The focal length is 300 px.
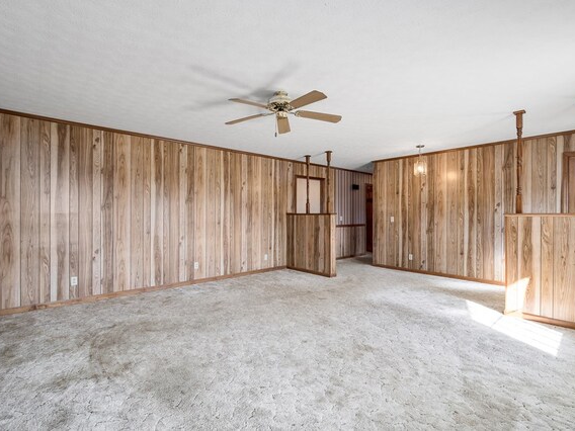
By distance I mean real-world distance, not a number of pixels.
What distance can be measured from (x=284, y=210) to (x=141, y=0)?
5.18 metres

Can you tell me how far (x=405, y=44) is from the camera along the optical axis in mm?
2166

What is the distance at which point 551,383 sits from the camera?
213 centimetres

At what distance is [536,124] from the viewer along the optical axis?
13.7ft

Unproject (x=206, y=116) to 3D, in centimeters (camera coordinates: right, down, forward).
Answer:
(-102, -123, 370)

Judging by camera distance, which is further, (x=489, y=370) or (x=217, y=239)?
(x=217, y=239)

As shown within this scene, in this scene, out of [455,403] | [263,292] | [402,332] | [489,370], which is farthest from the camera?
[263,292]

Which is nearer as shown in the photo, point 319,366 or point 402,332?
point 319,366

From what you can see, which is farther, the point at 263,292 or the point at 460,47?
the point at 263,292

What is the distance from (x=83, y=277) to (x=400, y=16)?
4554 millimetres

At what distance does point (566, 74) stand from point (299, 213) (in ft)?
15.1

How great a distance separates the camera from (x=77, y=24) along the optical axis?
1884mm

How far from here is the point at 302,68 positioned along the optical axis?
8.10 feet

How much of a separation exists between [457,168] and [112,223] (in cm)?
593

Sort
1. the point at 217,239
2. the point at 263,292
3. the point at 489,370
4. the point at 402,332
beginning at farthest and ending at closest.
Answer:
the point at 217,239 > the point at 263,292 > the point at 402,332 > the point at 489,370

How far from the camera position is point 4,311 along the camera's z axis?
3.40 metres

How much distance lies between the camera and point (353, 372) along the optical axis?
2.25m

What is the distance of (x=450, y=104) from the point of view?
11.1ft

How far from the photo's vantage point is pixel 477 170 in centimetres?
539

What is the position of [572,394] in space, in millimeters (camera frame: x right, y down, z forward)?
(1883, 1182, 2019)

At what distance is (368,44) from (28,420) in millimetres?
3246

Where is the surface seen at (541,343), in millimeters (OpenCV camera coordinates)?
(2307, 1166, 2773)

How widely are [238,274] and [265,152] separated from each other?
246 centimetres
